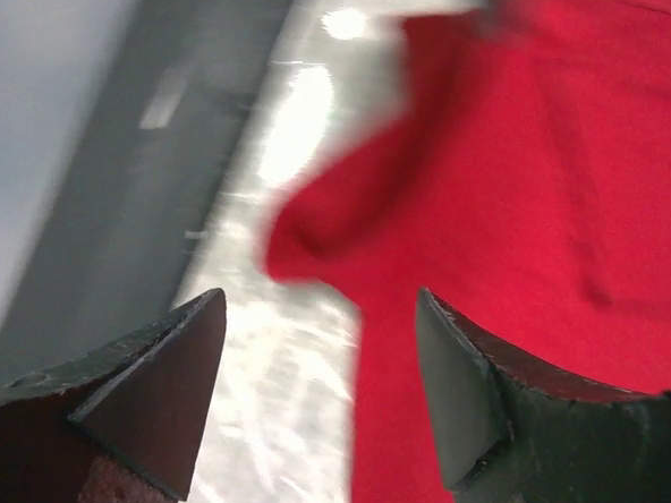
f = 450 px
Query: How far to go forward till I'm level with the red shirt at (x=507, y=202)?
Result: 151 millimetres
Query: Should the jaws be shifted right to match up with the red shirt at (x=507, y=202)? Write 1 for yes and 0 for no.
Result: 1
